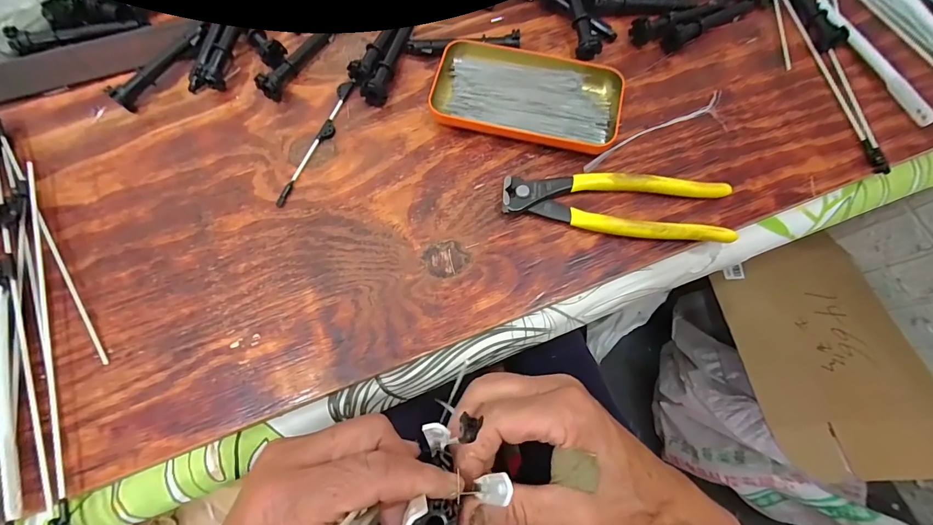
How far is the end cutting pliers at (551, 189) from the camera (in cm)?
29.3
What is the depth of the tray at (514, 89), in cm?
32.2
